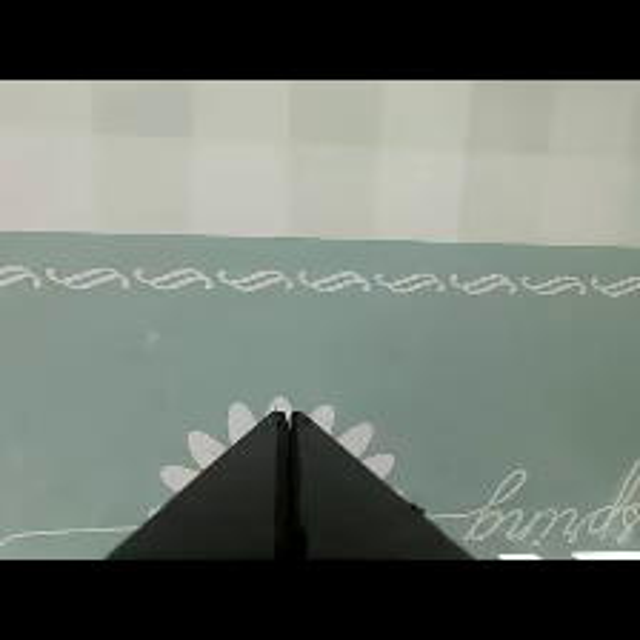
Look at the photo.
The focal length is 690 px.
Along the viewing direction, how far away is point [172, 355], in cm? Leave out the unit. 29.4
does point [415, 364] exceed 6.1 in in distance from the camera Yes.
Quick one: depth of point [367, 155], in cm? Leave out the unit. 29.3
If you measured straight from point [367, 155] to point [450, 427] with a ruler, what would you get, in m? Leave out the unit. 0.130
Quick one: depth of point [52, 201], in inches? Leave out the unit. 10.9
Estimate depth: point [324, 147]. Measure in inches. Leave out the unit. 11.4
